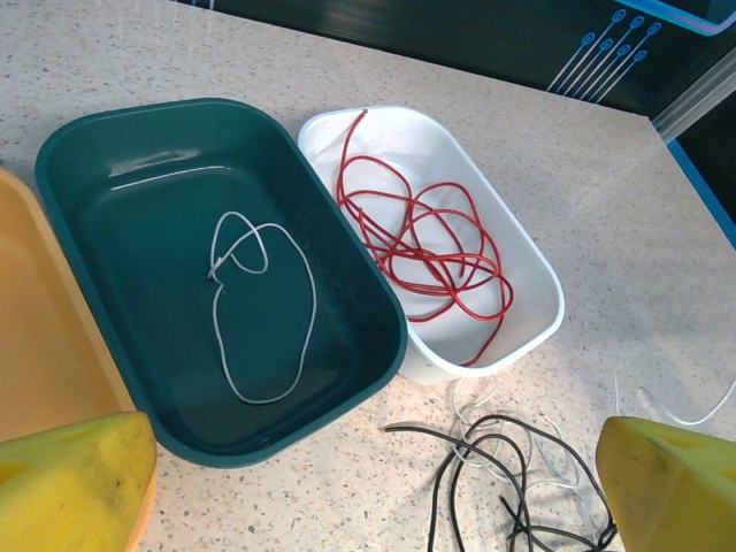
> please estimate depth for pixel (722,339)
The camera is 53.3cm from pixel (722,339).
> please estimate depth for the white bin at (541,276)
The camera is 38.2cm from the white bin at (541,276).
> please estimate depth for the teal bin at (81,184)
The camera is 30.4cm from the teal bin at (81,184).
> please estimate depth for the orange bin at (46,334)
The camera is 27.1cm from the orange bin at (46,334).
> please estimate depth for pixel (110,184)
The camera is 32.5cm from pixel (110,184).
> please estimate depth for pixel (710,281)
The camera is 58.8cm from pixel (710,281).
